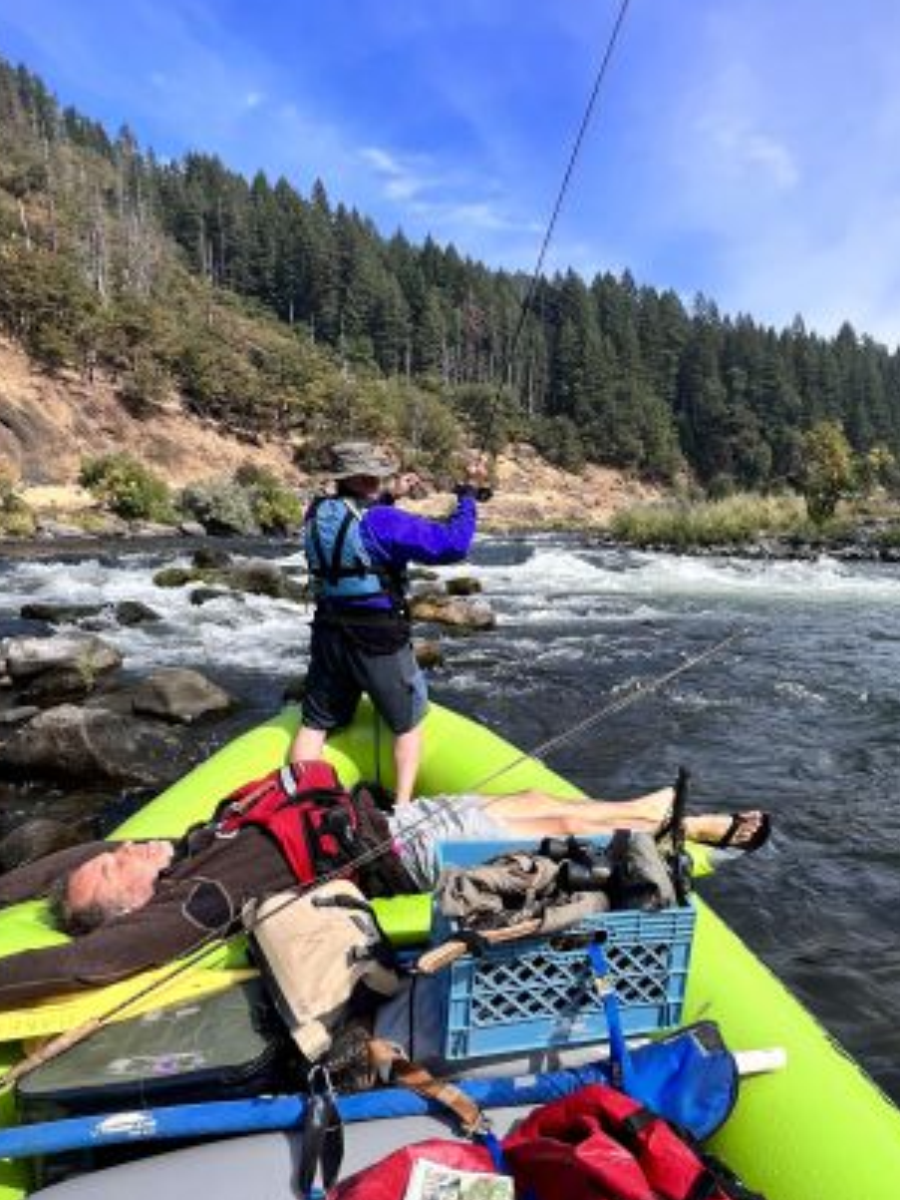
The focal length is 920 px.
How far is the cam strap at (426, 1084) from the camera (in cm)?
235.4
